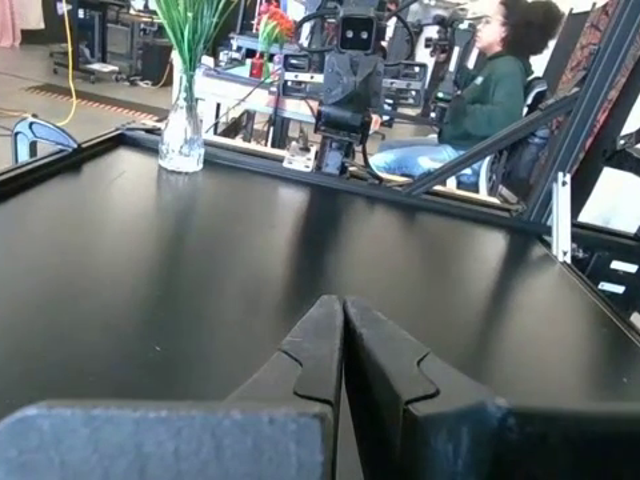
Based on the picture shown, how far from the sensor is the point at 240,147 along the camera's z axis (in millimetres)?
831

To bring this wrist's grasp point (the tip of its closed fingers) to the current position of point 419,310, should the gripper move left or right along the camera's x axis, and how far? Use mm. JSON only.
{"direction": "right", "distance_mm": 94}

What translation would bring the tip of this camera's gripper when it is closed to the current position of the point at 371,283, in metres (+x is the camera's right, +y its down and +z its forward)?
(0.049, 0.027, 0.360)

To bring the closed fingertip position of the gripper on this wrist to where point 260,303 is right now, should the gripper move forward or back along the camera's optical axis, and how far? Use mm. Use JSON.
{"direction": "forward", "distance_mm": 282}

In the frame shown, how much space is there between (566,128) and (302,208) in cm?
44.0

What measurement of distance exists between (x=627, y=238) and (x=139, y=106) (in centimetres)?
464.1

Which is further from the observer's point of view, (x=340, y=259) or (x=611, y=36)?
(x=611, y=36)

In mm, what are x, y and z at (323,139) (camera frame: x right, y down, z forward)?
(5, -169, 728)

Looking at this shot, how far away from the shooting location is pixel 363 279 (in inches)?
18.71

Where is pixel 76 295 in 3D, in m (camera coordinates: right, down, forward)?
(-0.200, 0.045, 0.346)

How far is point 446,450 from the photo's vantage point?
48 millimetres

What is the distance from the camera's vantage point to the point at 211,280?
16.10 inches

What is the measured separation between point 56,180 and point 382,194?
48.7 cm

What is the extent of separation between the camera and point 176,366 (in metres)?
0.300

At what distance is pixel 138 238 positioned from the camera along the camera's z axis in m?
0.451

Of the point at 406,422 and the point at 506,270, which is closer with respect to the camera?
the point at 406,422

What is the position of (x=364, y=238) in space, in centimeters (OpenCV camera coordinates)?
(5.9, -0.3, 57.6)

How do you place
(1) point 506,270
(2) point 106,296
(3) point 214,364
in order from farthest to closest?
1. (1) point 506,270
2. (2) point 106,296
3. (3) point 214,364

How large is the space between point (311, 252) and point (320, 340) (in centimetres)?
42.8

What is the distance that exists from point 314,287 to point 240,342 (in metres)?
0.117

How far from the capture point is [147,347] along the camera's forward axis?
31.0 cm

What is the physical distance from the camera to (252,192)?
639mm

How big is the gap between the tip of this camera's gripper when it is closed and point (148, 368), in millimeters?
233

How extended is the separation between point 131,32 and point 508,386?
6033mm

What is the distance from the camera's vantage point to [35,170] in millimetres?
526

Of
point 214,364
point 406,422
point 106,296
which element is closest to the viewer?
point 406,422

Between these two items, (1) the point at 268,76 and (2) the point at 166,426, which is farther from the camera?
(1) the point at 268,76
